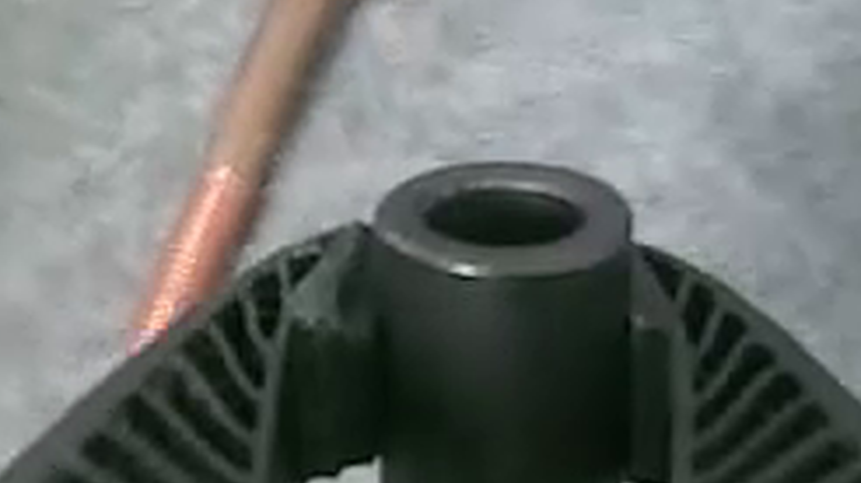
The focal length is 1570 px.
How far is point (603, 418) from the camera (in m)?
0.118
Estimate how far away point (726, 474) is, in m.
0.101
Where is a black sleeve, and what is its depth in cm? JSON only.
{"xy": [498, 407], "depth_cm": 11.4}
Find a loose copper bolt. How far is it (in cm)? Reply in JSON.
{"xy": [250, 99], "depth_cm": 24.3}
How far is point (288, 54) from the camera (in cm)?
24.6
